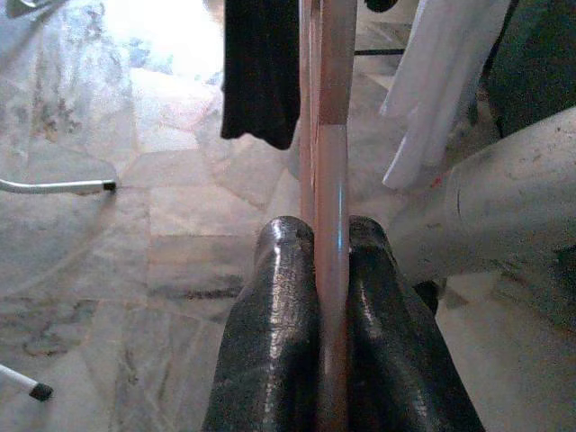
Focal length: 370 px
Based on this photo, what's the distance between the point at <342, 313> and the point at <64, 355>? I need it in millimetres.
901 mm

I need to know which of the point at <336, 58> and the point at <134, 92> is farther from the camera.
the point at <134, 92>

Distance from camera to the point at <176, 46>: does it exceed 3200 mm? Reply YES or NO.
NO

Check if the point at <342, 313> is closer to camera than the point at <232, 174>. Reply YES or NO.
YES

